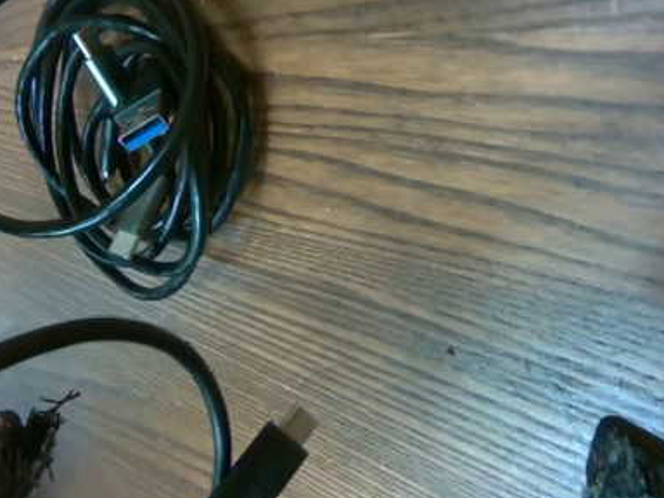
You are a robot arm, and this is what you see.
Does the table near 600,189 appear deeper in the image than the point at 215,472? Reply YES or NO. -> NO.
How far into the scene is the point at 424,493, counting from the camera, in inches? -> Roughly 6.9 in.
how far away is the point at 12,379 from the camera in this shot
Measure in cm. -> Roughly 38.7 cm.
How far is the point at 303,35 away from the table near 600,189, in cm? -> Roughly 8.5 cm.
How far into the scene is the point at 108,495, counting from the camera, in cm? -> Roughly 33.8 cm.
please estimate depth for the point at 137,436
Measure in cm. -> Roughly 28.9 cm.
